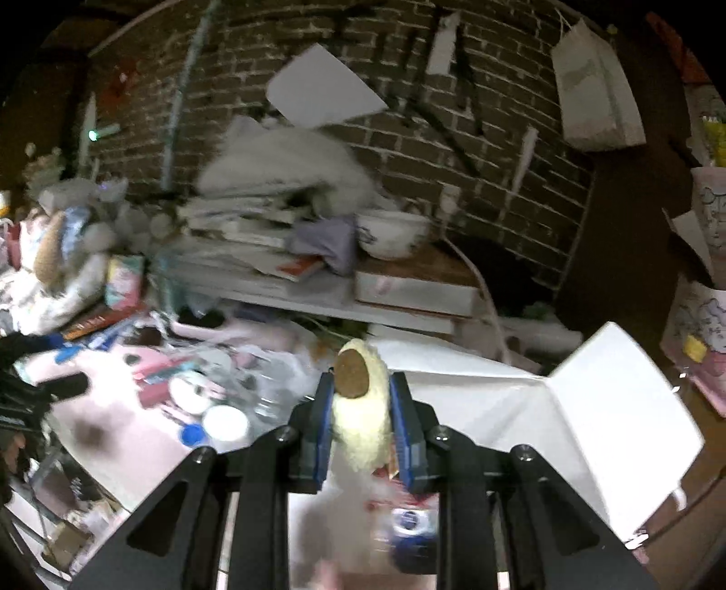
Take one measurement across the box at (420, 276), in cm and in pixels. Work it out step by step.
Real span ≈ 16.0 cm
Edges: (357, 267), (477, 285)
Span in the image = sqrt((477 - 357)^2 + (285 - 267)^2) = 121 px
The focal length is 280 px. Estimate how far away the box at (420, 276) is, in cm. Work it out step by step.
Distance from the camera = focal length * real span / span in the image = 280 * 16.0 / 121 = 37.0 cm
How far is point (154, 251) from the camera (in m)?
0.442
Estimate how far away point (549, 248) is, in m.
0.594
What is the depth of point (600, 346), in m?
0.144
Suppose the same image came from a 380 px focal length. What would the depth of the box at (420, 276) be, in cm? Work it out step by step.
Distance from the camera = focal length * real span / span in the image = 380 * 16.0 / 121 = 50.2 cm
